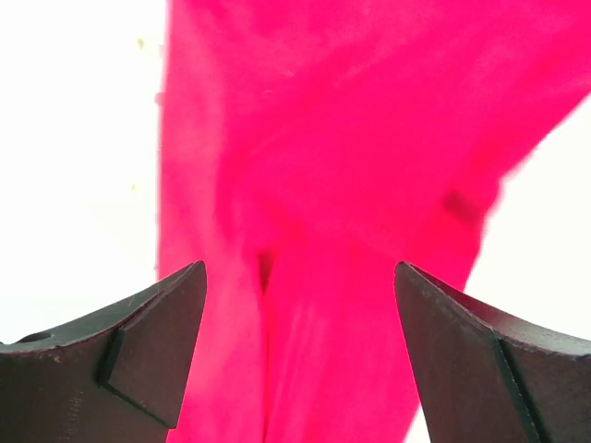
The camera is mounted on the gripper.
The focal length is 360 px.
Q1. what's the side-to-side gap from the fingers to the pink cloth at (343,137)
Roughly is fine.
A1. About 3 centimeters right, I think.

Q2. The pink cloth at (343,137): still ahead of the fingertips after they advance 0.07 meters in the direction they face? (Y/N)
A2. Y.

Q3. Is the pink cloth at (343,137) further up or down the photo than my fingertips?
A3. In the photo, the pink cloth at (343,137) appears further up.

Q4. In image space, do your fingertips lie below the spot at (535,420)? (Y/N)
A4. N.

